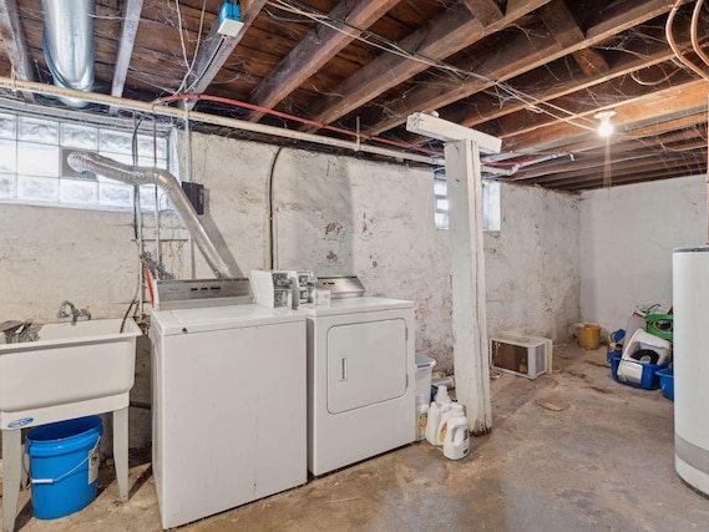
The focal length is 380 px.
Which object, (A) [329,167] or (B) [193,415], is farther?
(A) [329,167]

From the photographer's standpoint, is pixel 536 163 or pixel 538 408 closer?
pixel 538 408

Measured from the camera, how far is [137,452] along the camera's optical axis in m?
2.38

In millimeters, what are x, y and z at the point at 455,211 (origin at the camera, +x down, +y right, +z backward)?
(-382, 702, -2605)

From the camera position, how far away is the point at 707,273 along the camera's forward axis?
6.14ft

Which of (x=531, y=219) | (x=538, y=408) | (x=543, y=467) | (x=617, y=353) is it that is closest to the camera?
(x=543, y=467)

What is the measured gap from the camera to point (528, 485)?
6.59 ft

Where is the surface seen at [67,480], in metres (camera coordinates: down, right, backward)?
(1.03, -1.38, -1.82)

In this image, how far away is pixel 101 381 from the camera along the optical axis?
5.95 ft

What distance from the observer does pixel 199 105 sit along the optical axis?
2.51 m

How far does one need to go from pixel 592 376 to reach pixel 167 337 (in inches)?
155

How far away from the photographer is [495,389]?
3472mm

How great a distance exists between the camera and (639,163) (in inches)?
149

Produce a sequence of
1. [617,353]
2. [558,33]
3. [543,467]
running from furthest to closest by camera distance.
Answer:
1. [617,353]
2. [543,467]
3. [558,33]

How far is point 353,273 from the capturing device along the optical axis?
10.8 feet

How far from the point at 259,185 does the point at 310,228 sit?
20.8 inches

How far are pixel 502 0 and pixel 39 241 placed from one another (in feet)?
8.74

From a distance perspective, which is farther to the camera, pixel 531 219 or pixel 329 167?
pixel 531 219

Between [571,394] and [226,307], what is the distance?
9.90 feet

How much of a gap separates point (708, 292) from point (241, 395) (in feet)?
7.81

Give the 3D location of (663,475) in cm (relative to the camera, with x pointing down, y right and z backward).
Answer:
(117, 172, -208)

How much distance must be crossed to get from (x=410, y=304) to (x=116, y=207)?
6.60 ft

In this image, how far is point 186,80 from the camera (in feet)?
7.07
